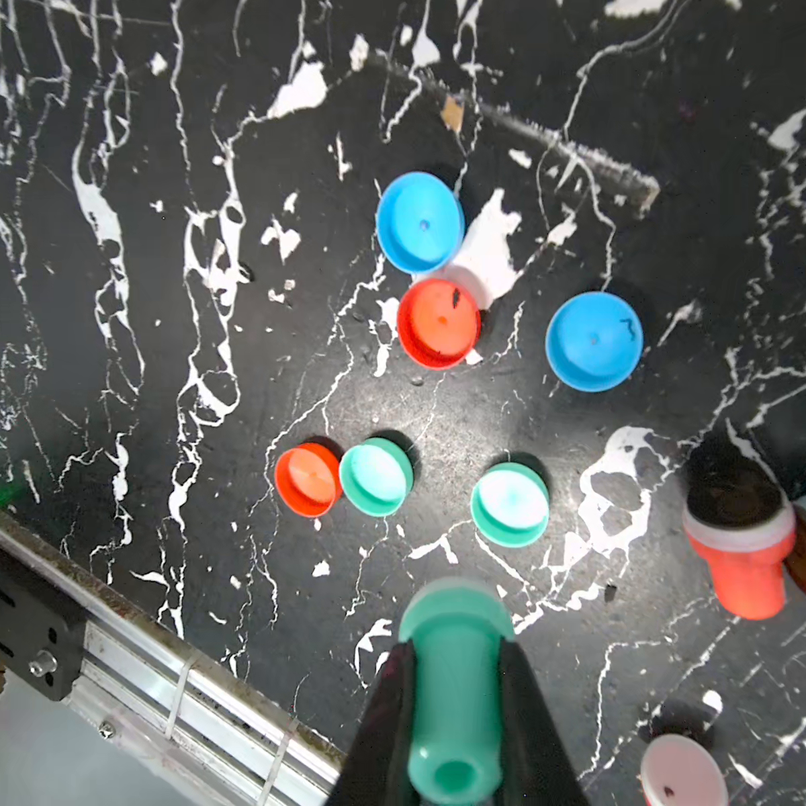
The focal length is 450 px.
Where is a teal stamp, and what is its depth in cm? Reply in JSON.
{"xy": [455, 725], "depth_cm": 7.8}
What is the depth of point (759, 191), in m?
0.115
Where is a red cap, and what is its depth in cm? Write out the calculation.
Position in the image: (307, 479)
Endpoints: (304, 443), (312, 517)
Apparent span = sqrt((312 - 304)^2 + (517 - 443)^2) = 74 px
True span ≈ 2.9 cm
Depth = focal length * true span / apparent span = 450 * 2.9 / 74 = 17.6 cm
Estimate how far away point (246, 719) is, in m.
0.233
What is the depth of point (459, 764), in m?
0.078
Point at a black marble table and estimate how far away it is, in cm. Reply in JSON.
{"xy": [49, 209], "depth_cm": 18.0}
